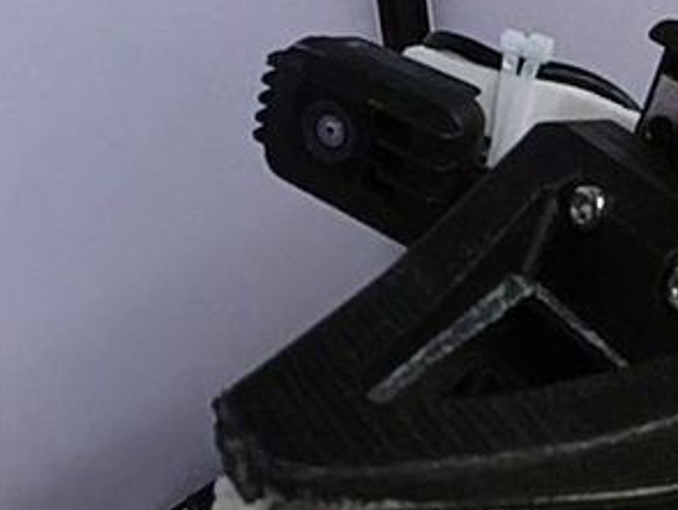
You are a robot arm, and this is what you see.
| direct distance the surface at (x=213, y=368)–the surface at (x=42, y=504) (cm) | 16.1 |
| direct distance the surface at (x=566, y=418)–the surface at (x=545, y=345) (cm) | 3.4 |
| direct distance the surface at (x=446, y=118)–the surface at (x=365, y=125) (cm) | 1.9 |
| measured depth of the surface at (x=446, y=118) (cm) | 16.2 |
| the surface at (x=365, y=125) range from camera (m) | 0.172 |
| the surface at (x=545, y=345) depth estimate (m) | 0.123 |
